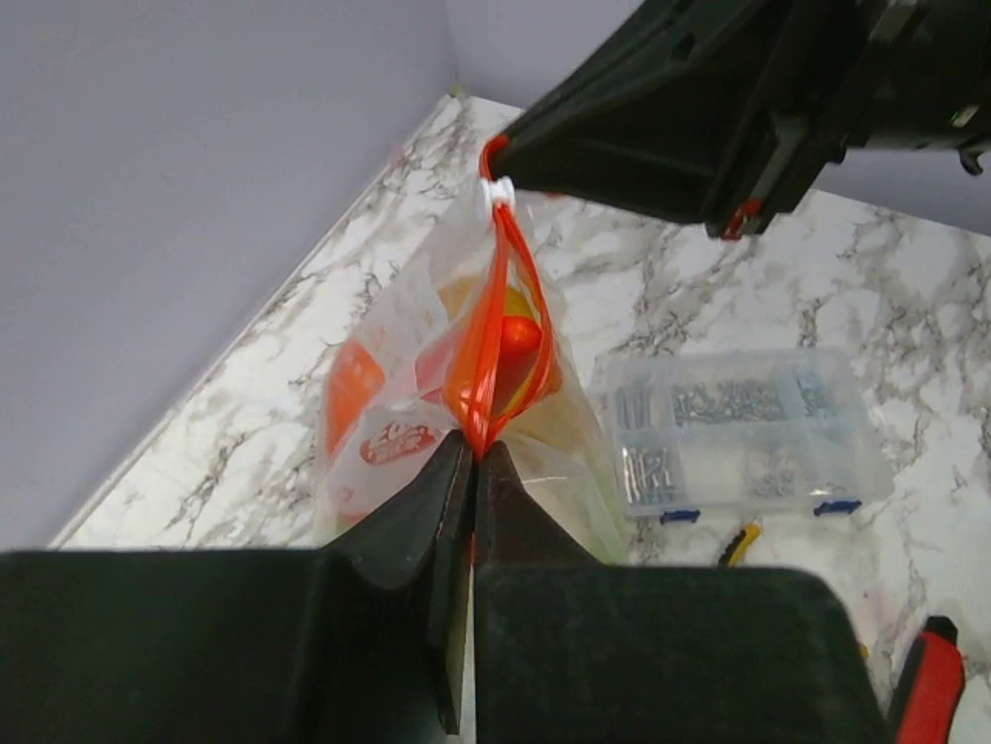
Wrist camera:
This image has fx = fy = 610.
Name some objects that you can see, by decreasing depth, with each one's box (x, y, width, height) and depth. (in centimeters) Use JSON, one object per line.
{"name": "clear plastic organizer box", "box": [604, 349, 289, 173], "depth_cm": 49.5}
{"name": "red black tool", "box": [889, 615, 76, 129], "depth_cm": 40.0}

